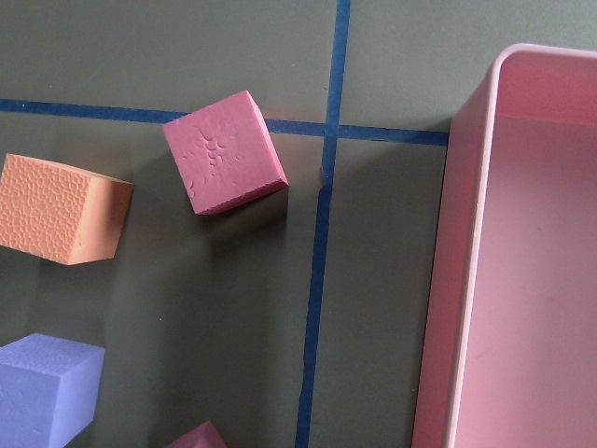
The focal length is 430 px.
point x=115, y=359 depth (from camera): 34.2 centimetres
point x=201, y=354 depth (from camera): 33.7 centimetres
measured depth of point x=90, y=75: 33.9 centimetres
